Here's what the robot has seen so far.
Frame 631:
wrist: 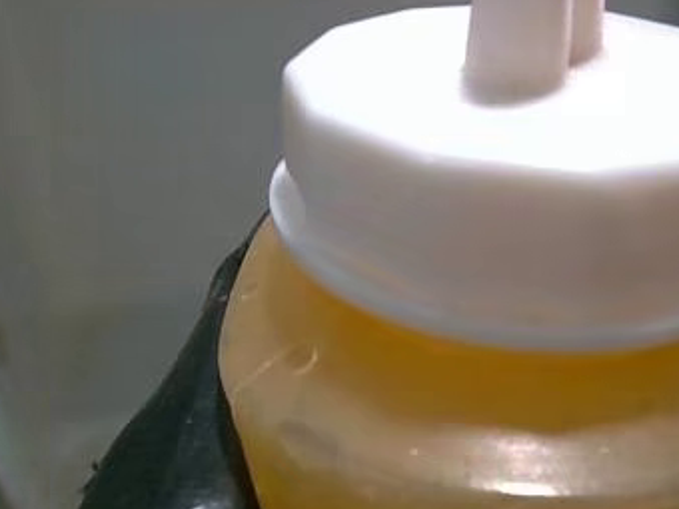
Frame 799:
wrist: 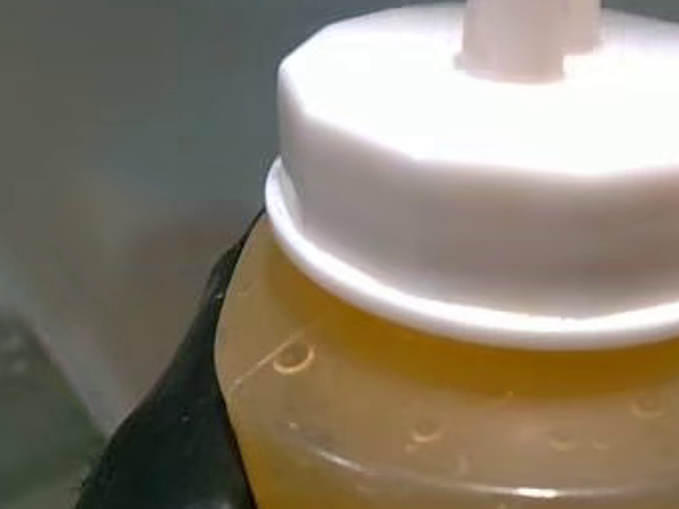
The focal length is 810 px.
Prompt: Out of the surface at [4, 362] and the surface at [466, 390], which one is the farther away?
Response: The surface at [4, 362].

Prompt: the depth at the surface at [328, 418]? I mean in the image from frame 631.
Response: ~57 mm.

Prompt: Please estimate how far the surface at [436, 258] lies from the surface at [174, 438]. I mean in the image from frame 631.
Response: ~23 mm.

